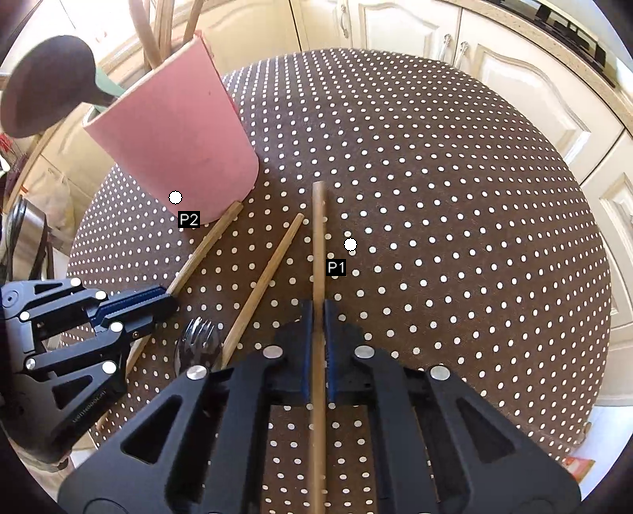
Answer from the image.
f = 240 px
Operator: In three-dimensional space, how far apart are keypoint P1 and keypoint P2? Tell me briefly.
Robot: The distance of keypoint P1 from keypoint P2 is about 110 millimetres.
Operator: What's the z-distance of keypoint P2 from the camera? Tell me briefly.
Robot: From the lens, keypoint P2 is about 130 millimetres away.
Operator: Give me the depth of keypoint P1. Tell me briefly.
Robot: In camera coordinates, keypoint P1 has a depth of 139 millimetres.
